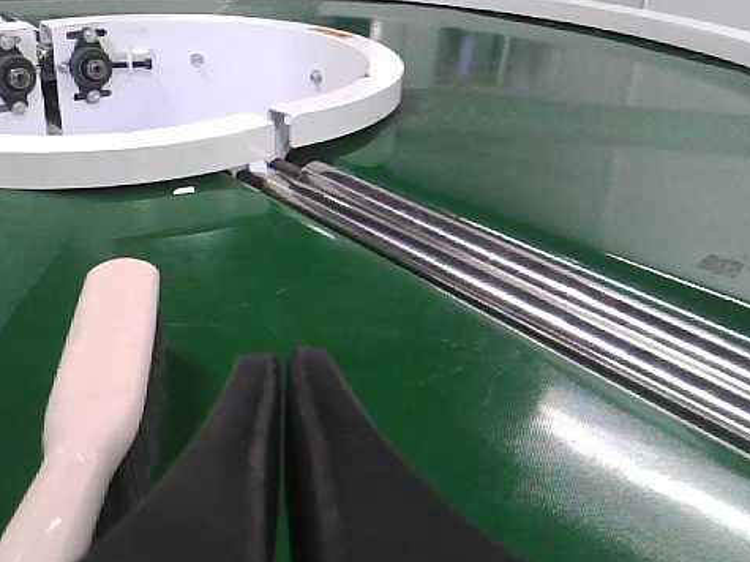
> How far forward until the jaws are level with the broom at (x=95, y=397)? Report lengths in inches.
6 in.
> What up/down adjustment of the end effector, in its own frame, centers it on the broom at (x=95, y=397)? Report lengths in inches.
Down 4 in.
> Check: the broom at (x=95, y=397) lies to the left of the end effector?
Yes.
